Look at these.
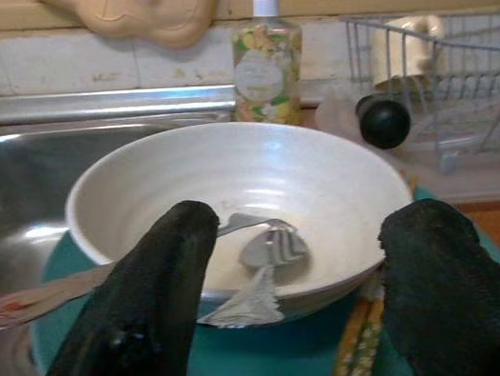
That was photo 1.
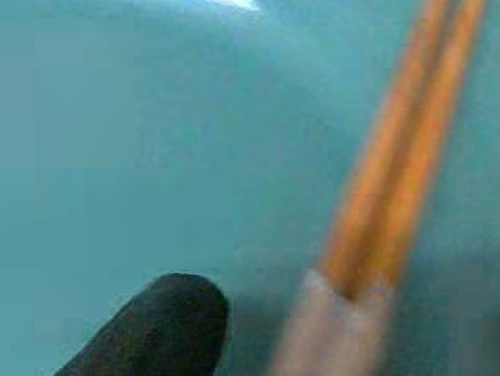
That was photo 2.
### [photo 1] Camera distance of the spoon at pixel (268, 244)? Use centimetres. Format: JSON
{"value_cm": 21.6}

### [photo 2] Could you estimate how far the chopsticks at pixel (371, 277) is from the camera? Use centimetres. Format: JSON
{"value_cm": 9.9}

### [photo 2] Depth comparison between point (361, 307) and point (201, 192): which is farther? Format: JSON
{"value": "point (201, 192)"}

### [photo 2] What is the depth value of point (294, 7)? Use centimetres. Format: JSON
{"value_cm": 15.2}

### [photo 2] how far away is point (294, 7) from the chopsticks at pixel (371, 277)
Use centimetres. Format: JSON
{"value_cm": 7.9}

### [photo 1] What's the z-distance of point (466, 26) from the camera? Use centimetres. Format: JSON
{"value_cm": 52.6}

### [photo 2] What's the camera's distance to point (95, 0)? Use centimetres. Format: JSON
{"value_cm": 16.0}

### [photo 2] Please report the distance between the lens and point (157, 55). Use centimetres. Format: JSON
{"value_cm": 15.2}

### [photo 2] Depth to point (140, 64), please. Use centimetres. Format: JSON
{"value_cm": 15.1}

